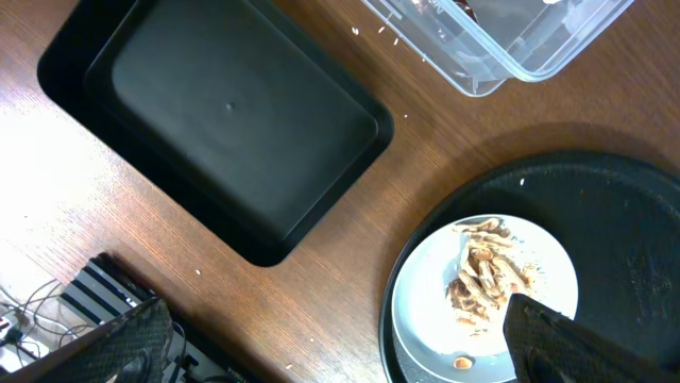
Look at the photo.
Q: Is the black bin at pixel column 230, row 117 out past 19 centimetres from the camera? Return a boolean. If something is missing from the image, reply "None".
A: true
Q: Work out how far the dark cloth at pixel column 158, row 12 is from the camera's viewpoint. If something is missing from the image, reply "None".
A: None
